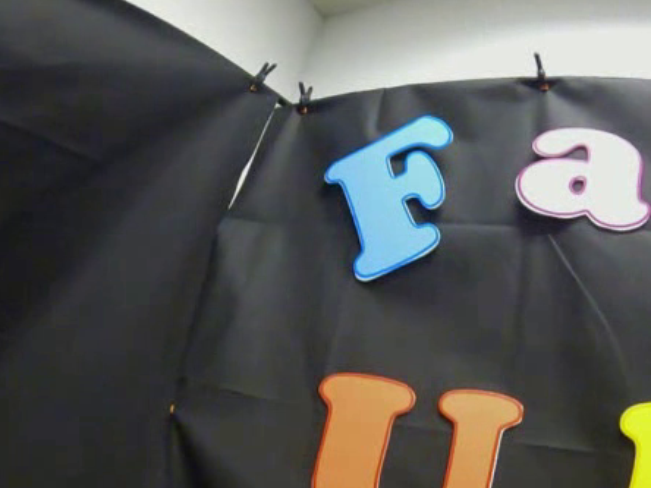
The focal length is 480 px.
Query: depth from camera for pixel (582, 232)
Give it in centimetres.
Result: It's 62.0 cm away.
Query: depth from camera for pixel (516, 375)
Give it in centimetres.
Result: It's 57.2 cm away.
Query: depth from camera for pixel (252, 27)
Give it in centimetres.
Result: It's 142.3 cm away.
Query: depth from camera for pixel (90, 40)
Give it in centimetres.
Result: It's 70.8 cm away.
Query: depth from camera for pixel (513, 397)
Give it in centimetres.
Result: It's 55.7 cm away.
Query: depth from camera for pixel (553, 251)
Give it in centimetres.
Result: It's 63.3 cm away.
